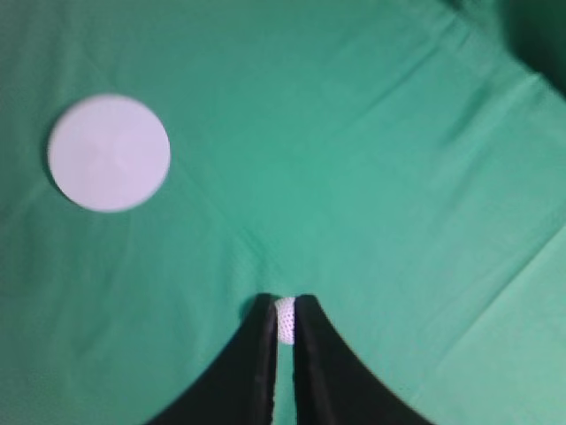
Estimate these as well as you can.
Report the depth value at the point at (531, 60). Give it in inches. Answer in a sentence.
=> In this image, the depth of the point at (531, 60) is roughly 20.0 inches.
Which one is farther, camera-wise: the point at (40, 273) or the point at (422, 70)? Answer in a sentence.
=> Of the point at (40, 273) and the point at (422, 70), the one sitting further away is the point at (422, 70).
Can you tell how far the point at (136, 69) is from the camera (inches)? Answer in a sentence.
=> The estimated depth of the point at (136, 69) from the camera is 19.9 inches.
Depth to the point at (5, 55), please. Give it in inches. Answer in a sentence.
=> The depth of the point at (5, 55) is 20.1 inches.
